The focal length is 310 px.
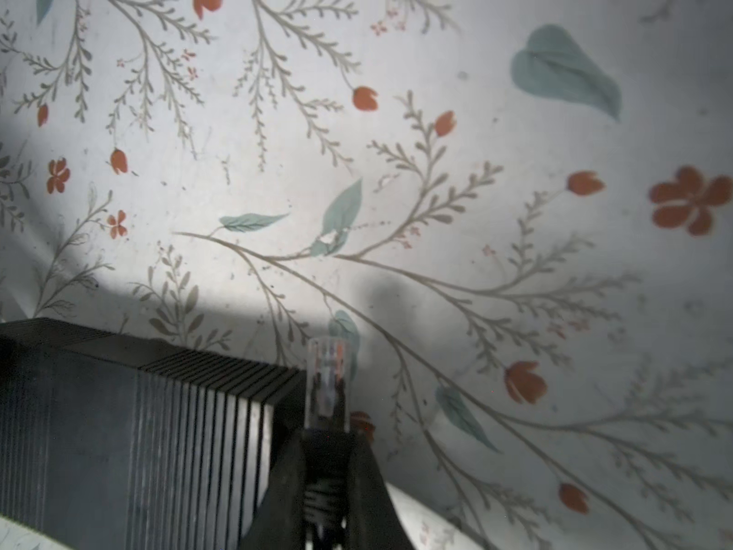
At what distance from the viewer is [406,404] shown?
0.10 m

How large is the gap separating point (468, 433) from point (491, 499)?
1.9 centimetres

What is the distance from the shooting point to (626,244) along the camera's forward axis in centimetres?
9.3

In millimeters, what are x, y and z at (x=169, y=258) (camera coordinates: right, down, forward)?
(-82, -7, 119)

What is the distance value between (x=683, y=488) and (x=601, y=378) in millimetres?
30

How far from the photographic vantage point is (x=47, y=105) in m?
0.13

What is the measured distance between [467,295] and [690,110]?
70mm

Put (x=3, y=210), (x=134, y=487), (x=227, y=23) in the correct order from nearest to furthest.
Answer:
(x=134, y=487) < (x=227, y=23) < (x=3, y=210)

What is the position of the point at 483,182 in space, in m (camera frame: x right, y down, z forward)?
(0.035, -0.027, 0.099)

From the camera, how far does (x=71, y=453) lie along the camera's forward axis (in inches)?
3.76

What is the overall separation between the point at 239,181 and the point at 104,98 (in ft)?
0.27

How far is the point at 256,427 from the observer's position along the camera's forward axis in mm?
83

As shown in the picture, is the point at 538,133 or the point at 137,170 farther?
the point at 137,170

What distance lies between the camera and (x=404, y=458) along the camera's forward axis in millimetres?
104

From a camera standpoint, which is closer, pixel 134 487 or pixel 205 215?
pixel 134 487

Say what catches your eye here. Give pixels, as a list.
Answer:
- plug [328,376]

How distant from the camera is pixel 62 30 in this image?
0.13 metres

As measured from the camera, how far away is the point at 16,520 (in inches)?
4.01
